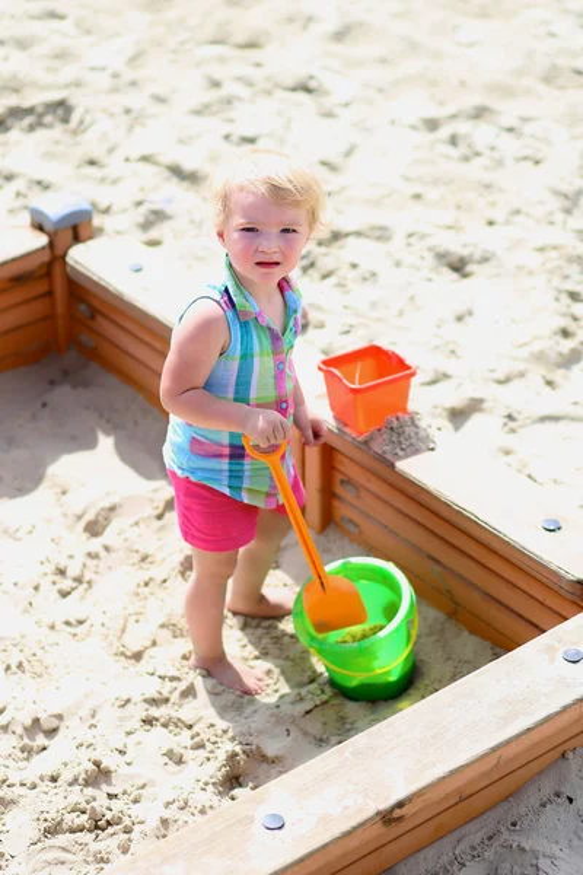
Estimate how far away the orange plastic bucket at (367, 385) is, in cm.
248.4
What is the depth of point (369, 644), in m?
2.350
